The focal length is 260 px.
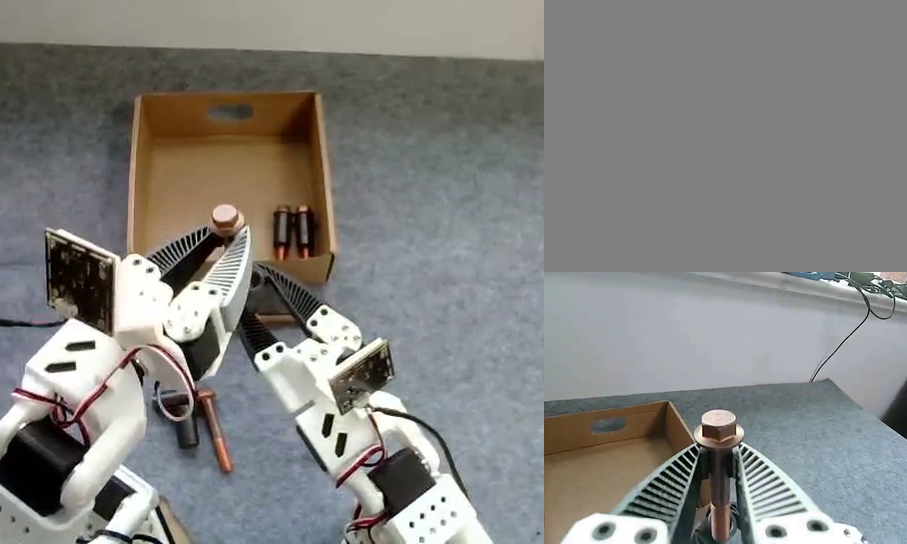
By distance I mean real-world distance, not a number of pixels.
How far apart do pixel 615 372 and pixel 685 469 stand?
414 millimetres

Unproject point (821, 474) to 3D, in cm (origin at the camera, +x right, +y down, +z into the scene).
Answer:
(16.9, 11.7, 43.5)

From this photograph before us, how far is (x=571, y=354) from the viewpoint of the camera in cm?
40.8

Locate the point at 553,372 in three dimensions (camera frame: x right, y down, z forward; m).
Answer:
(-0.266, -0.052, 0.410)

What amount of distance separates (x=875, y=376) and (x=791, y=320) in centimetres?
49.1

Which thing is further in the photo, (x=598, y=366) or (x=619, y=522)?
(x=598, y=366)

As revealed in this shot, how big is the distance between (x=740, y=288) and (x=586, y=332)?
282 mm

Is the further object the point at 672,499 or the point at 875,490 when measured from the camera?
the point at 875,490

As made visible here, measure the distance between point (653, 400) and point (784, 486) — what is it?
1.413 ft

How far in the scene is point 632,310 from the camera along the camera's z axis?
41.5 centimetres

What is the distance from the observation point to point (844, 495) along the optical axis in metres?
0.41

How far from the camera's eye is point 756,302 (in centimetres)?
52.5

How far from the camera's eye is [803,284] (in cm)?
52.9

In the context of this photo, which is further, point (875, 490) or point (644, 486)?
point (875, 490)

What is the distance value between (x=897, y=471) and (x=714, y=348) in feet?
1.42

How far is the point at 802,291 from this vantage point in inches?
21.34

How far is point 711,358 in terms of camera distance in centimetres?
54.8

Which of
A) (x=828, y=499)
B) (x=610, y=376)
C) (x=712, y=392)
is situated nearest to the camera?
(x=828, y=499)

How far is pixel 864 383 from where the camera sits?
892 mm

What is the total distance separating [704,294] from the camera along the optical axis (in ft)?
1.52

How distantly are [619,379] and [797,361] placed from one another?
0.45 metres

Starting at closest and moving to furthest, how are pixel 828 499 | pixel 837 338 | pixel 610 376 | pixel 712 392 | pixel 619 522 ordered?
pixel 619 522 < pixel 828 499 < pixel 610 376 < pixel 712 392 < pixel 837 338

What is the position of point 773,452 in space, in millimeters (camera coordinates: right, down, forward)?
(90, 83, 450)
